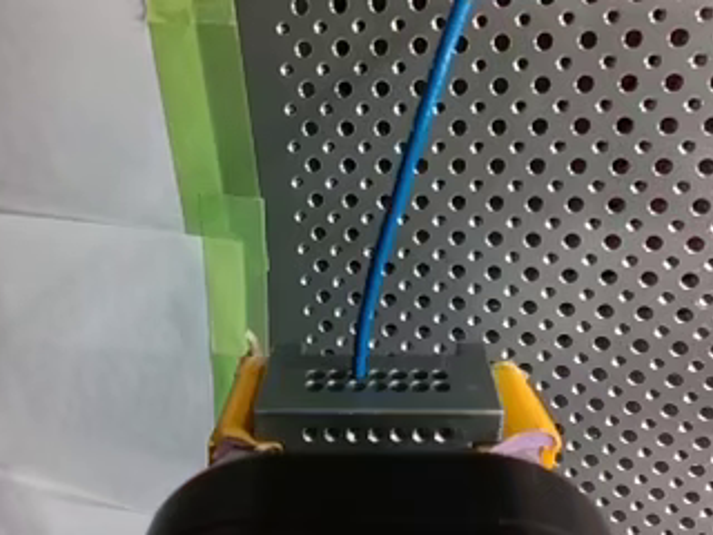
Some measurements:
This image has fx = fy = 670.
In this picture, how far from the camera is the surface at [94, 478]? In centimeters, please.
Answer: Depth: 52.7 cm.
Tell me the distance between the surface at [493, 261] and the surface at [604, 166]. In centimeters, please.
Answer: Approximately 7.6 cm.
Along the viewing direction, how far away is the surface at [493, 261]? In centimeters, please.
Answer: 37.1 cm or so.
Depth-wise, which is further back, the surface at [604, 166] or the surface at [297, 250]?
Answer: The surface at [297, 250], by depth.
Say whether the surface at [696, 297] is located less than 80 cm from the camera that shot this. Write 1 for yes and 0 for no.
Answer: 1
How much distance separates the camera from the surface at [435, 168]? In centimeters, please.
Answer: The surface at [435, 168] sits about 35.9 cm away.
